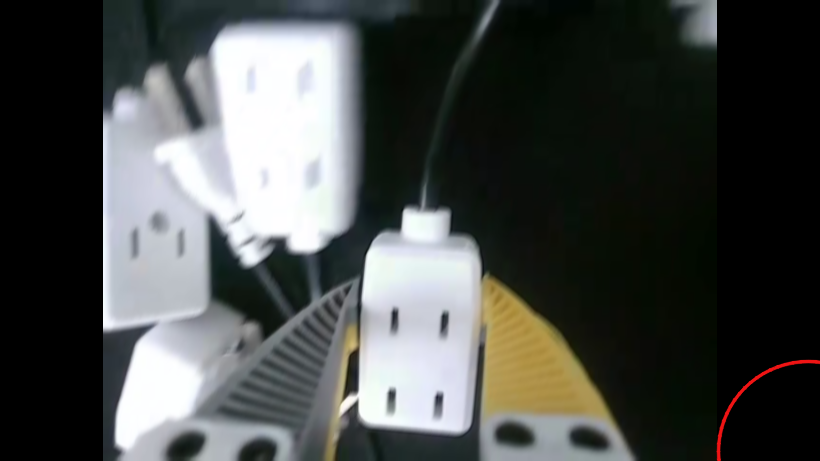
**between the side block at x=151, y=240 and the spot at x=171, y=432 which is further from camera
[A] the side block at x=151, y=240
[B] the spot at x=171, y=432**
A

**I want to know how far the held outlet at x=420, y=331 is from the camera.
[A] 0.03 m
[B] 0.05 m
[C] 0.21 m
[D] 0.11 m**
D

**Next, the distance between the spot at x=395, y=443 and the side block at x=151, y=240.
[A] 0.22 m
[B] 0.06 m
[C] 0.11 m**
C

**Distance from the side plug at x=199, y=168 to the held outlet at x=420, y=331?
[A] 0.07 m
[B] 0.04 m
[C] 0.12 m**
A

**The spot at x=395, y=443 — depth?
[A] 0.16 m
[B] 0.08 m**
A

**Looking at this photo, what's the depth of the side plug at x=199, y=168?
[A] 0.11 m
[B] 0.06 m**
A

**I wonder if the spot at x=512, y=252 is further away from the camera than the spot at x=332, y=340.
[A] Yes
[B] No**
A

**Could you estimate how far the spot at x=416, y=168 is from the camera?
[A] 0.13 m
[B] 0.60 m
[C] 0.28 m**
A

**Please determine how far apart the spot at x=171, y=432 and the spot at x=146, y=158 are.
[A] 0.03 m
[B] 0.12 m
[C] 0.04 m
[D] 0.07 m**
D

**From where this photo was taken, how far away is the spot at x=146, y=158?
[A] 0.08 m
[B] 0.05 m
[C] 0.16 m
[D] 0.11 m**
D

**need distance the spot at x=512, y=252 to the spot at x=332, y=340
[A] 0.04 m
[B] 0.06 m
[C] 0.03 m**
B

